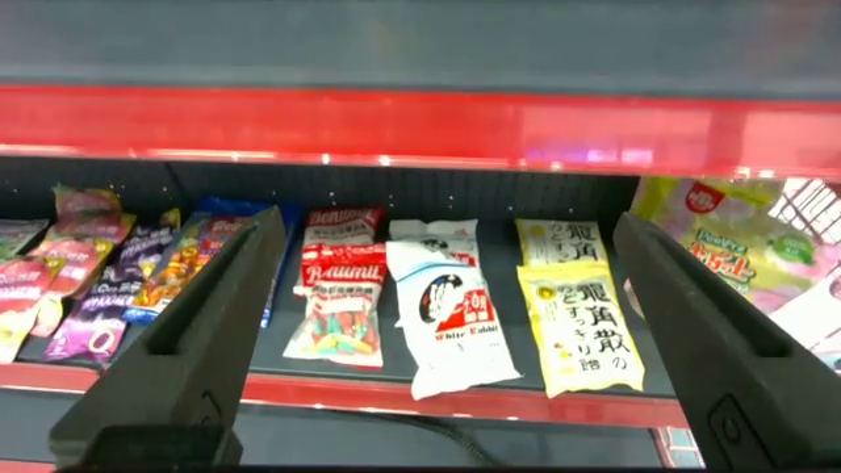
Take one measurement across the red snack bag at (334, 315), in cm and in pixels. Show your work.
True size ≈ 13.8 cm
Edges: (333, 360), (337, 246)
Apparent size = √((337 − 333)² + (360 − 246)²) = 114 px
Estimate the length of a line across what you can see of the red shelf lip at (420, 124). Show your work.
True size ≈ 3.6 cm
Edges: (419, 166), (421, 91)
Apparent size = √((421 − 419)² + (166 − 91)²) = 75 px
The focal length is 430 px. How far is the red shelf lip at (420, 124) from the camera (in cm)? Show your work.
Depth = focal length × true size / apparent size = 430 × 3.6 / 75 = 20.6 cm
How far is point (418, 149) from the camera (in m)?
0.218
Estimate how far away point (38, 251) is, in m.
0.560
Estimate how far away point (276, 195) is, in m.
0.589
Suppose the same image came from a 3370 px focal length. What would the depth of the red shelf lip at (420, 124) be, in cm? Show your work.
Depth = focal length × true size / apparent size = 3370 × 3.6 / 75 = 161.8 cm
